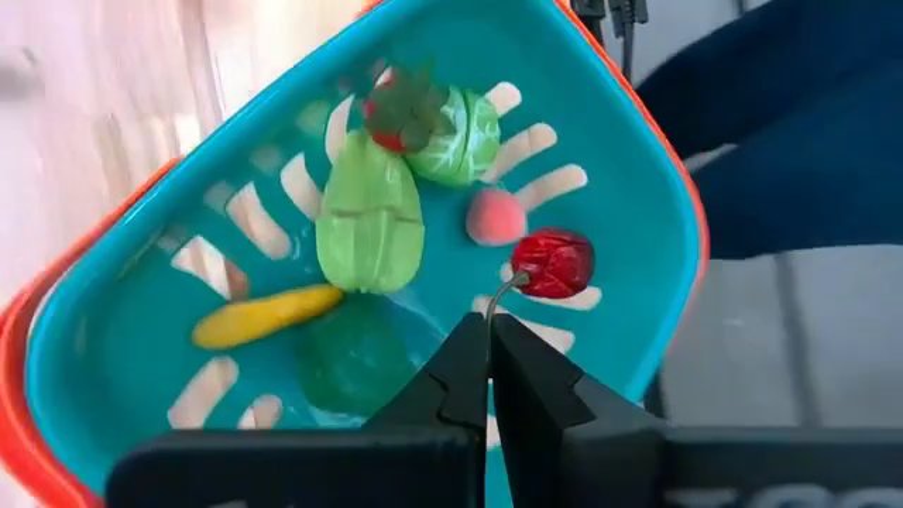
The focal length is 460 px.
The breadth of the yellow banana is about 16 millimeters.
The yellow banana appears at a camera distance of 202 millimeters.
